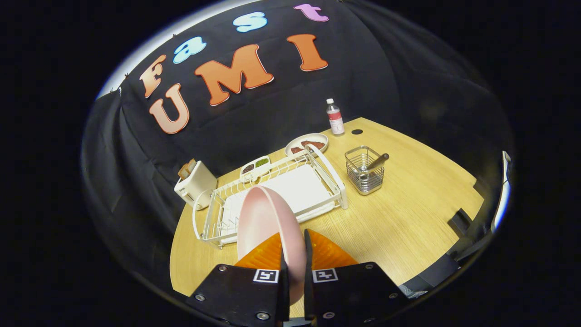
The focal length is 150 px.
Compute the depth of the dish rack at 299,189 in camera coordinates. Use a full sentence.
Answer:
From where the picture was taken, the dish rack at 299,189 is about 18.0 inches away.
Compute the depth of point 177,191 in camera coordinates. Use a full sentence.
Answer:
From where the picture was taken, point 177,191 is about 18.0 inches away.
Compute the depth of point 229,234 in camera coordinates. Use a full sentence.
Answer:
From where the picture was taken, point 229,234 is about 11.8 inches away.
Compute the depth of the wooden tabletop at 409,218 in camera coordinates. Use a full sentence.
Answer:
From where the picture was taken, the wooden tabletop at 409,218 is about 9.3 inches away.
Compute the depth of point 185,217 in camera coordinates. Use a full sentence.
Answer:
From where the picture was taken, point 185,217 is about 21.1 inches away.
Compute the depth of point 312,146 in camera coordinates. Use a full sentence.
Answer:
From where the picture was taken, point 312,146 is about 17.2 inches away.
